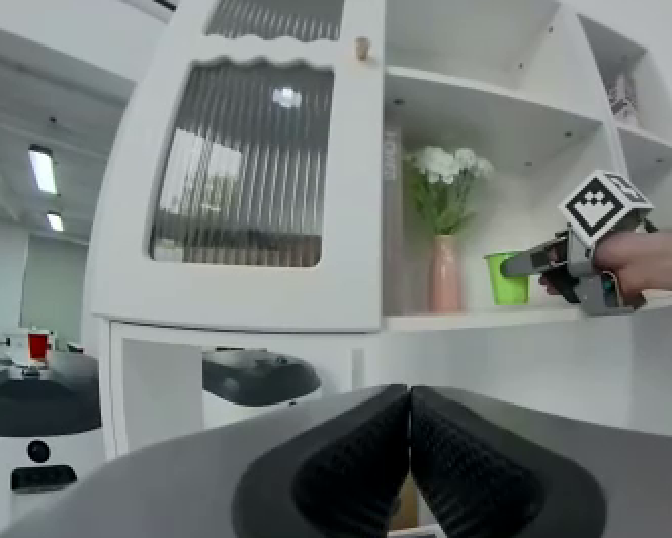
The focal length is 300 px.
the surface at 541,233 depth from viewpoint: 54.5 centimetres
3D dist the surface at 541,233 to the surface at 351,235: 47.9 centimetres
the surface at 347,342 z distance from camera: 30.2 centimetres
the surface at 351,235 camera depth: 30.5 centimetres
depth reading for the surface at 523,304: 38.5 centimetres
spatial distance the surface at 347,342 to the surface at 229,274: 13.2 centimetres
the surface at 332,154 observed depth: 31.5 centimetres
